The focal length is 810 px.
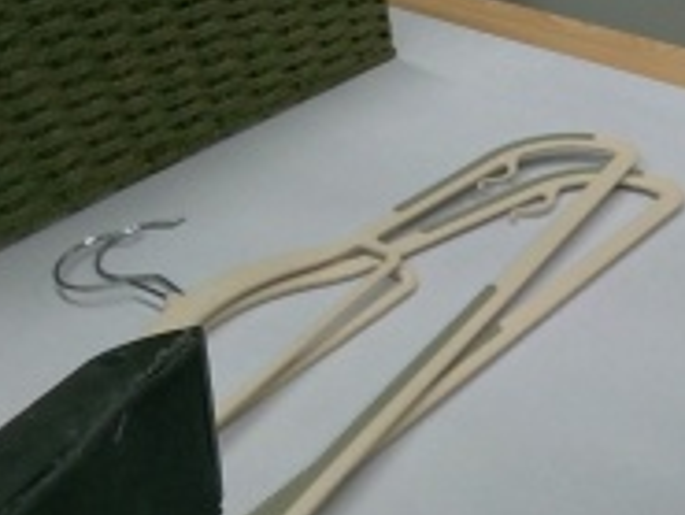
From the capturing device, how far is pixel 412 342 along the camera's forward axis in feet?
1.107

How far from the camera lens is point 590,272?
0.346 meters

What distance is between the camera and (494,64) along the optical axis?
21.02 inches

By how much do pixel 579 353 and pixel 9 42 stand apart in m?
0.299

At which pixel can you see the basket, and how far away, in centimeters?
(42,68), 43.0 centimeters

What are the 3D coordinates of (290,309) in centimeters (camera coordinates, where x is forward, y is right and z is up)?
(36.9, -2.1, -2.3)

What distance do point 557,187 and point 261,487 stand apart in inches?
8.34

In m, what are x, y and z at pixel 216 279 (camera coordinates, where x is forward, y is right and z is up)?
(0.384, -0.055, -0.011)

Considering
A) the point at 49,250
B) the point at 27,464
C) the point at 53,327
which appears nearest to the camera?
the point at 27,464

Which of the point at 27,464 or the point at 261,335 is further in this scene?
the point at 261,335

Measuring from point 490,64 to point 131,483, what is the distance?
1.624 feet

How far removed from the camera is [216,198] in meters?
0.456

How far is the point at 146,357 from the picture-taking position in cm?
8.5

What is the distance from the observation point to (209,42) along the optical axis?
0.479 metres

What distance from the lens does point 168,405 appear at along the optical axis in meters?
0.084

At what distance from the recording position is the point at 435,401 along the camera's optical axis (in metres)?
0.304

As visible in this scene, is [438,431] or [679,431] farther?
[438,431]

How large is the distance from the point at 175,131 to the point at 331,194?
0.343 feet
